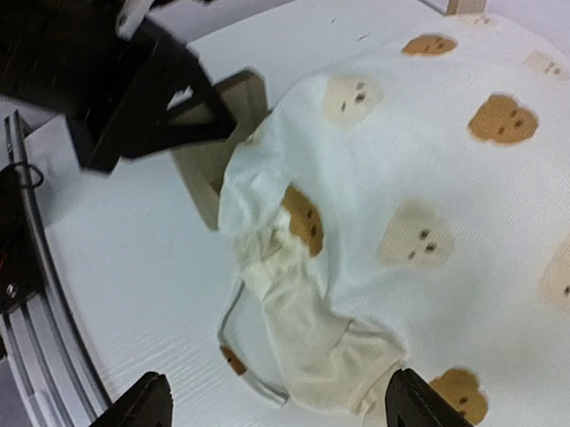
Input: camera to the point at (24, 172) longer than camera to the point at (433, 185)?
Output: Yep
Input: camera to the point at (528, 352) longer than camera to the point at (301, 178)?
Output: Nope
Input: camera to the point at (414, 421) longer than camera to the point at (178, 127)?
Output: Nope
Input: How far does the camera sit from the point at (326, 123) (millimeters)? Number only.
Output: 180
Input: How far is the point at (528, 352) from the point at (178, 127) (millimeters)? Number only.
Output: 208
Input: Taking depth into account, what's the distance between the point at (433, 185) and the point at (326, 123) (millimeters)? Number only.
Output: 65
